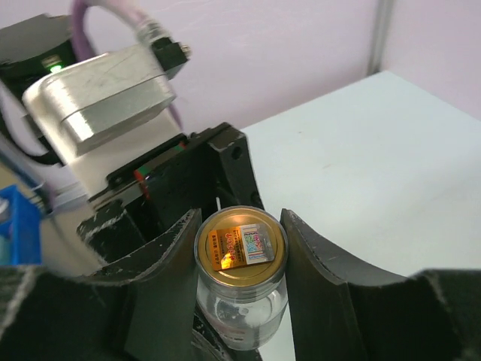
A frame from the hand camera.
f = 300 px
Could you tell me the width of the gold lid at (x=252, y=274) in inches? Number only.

1.4

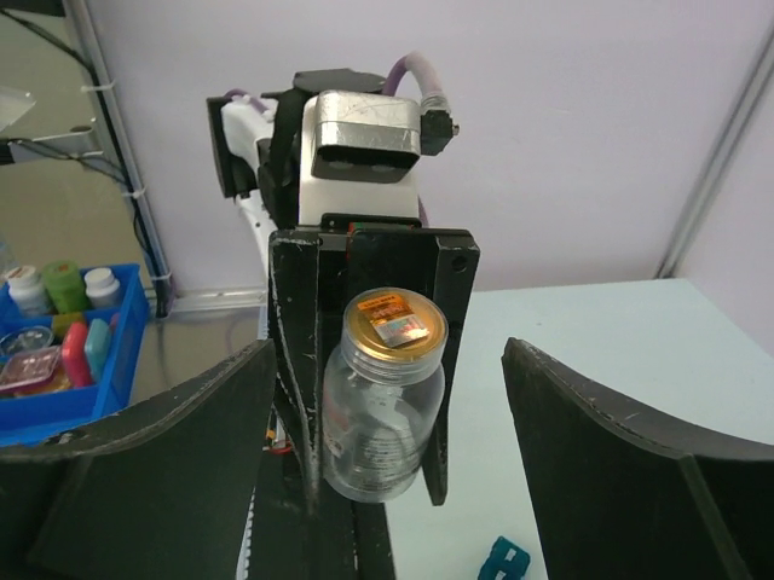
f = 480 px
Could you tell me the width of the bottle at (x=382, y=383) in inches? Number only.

1.9

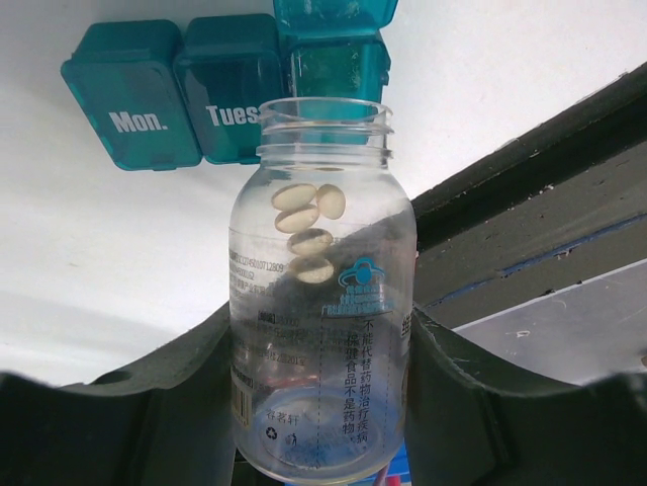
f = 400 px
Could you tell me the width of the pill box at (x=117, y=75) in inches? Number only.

1.1

